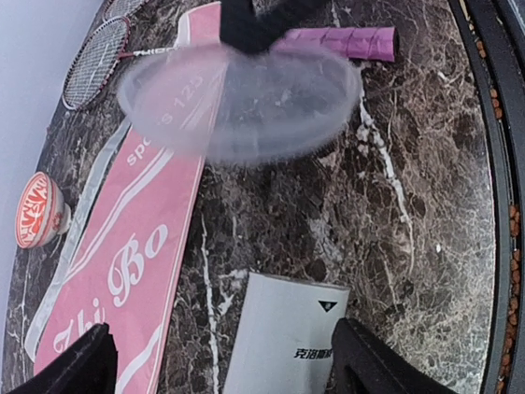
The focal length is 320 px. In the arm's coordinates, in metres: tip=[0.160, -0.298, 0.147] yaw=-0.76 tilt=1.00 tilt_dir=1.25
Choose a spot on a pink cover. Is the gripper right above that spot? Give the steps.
Pink cover: pixel (120, 281)
Spot straight below the gripper: (305, 326)
Offset right in the image ≈ -0.217 m
Offset up in the image ≈ 0.041 m
Image right, in the arm's axes = (cos(yaw), sin(yaw)) = (cos(-0.76), sin(-0.76)) = (0.725, -0.689)
Image up, in the arm's axes = (-sin(yaw), cos(yaw)) = (0.689, 0.725)
Move = offset right * image right + offset up * image up = -0.217 * (0.725, -0.689) + 0.041 * (0.689, 0.725) = (-0.129, 0.179) m
New position = tip + move = (0.160, -0.298) + (-0.129, 0.179) = (0.031, -0.119) m
Distance to move = sqrt((-0.129)^2 + 0.179^2) = 0.221 m
Lined up (within 0.02 m)? 0.221 >= 0.02, so no
